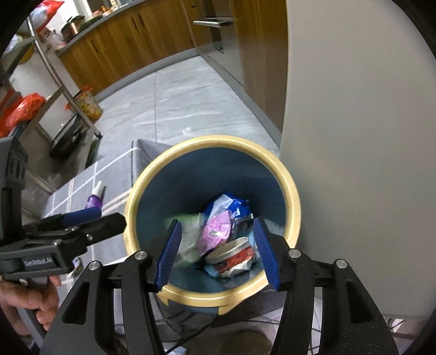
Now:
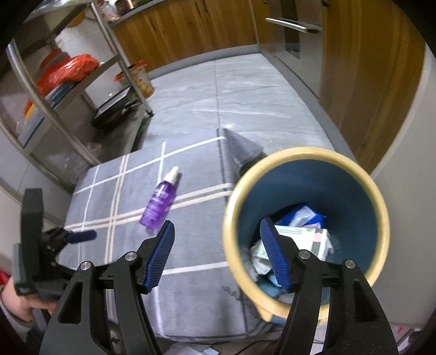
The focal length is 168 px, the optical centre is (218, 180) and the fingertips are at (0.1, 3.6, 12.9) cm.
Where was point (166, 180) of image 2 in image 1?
[93, 194]
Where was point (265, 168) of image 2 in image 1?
[156, 167]
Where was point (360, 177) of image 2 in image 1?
[258, 155]
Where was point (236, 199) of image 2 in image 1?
[131, 200]
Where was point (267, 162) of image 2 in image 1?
[158, 161]
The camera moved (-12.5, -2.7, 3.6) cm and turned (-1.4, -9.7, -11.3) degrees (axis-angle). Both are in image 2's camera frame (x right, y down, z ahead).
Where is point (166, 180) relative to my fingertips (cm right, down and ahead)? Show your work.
Same point in image 1: (93, 194)
Lens distortion: too large to triangulate
Depth ≈ 29.4 cm
Right of the camera ≈ -9.6 cm
Down from the camera ≈ 0.1 cm
Offset = (right, down, depth) − fingertips = (-9.6, 0.1, 29.4) − (0.1, 3.6, 12.9) = (-9.7, -3.5, 16.5) cm
If I closed now, would that point be between the fingertips? no
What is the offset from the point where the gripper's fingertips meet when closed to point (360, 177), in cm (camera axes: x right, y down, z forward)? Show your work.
Same point in image 1: (258, 155)
Lens distortion: too large to triangulate
Depth ≈ 19.9 cm
Right of the camera ≈ 22.9 cm
Down from the camera ≈ -0.5 cm
Offset = (right, down, depth) − fingertips = (22.9, -0.5, 19.9) − (0.1, 3.6, 12.9) = (22.8, -4.1, 7.0) cm
If I closed now, would that point be between the fingertips? no
